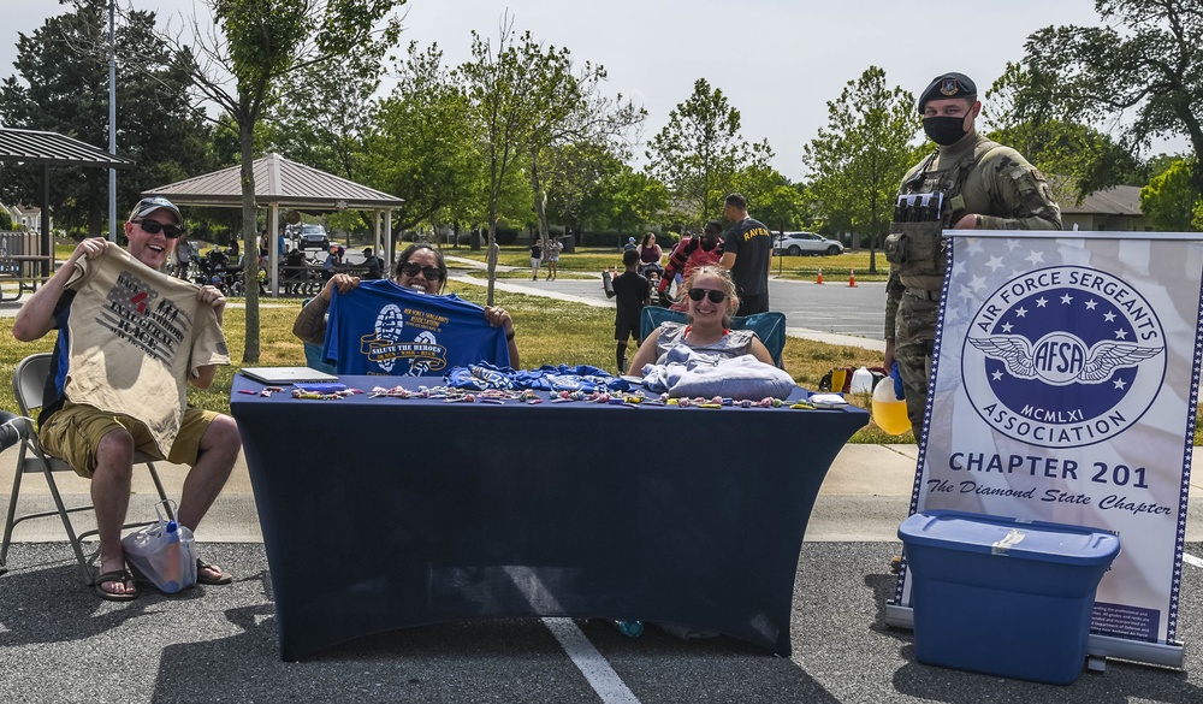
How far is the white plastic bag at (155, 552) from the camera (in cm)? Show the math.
Opposite edges: (155, 509), (197, 576)
Actual span ≈ 30.0 cm
Apparent span = √((197 - 155)² + (576 - 509)²) = 79 px
Focal length ≈ 1230 px
Distance = focal length × actual span / apparent span = 1230 × 30.0 / 79 = 467.1 cm
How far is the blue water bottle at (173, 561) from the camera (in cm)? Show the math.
Opposite edges: (172, 520), (174, 593)
Actual span ≈ 27.6 cm
Apparent span = √((174 - 172)² + (593 - 520)²) = 73 px
Distance = focal length × actual span / apparent span = 1230 × 27.6 / 73 = 465.0 cm
